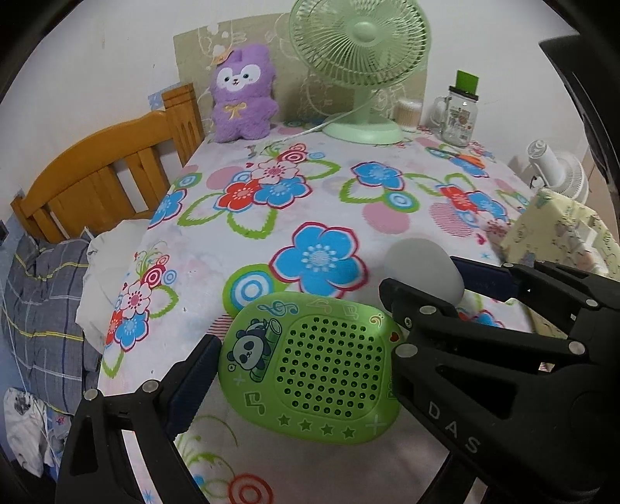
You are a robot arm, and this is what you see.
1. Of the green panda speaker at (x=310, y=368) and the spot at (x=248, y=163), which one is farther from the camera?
the spot at (x=248, y=163)
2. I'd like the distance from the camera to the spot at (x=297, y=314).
11.8 centimetres
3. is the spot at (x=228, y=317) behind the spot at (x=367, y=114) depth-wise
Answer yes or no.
no
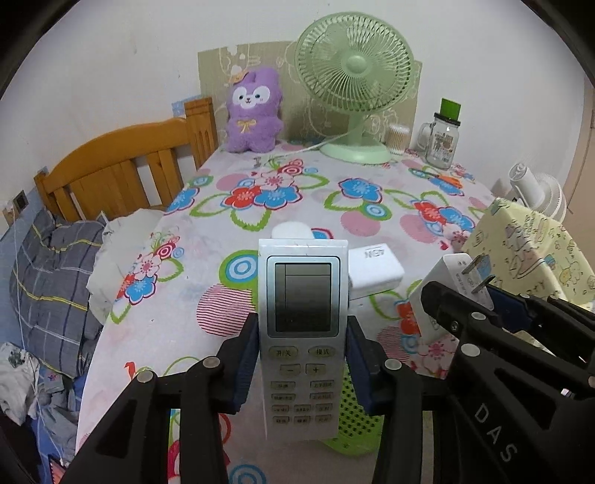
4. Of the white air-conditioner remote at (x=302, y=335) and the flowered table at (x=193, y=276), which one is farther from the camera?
the flowered table
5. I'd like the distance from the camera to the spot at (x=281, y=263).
10.6 centimetres
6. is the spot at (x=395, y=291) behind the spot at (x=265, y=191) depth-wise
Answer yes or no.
no
